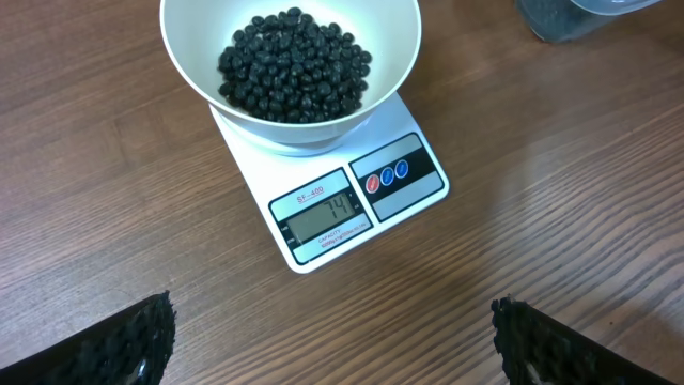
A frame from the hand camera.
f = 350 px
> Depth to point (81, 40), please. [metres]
about 0.313 metres
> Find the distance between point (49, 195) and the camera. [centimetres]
about 27.3 centimetres
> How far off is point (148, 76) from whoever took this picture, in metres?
about 0.310 metres
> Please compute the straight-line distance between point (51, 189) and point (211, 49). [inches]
about 6.7 inches
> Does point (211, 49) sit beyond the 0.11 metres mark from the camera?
yes
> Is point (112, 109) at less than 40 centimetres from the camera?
yes
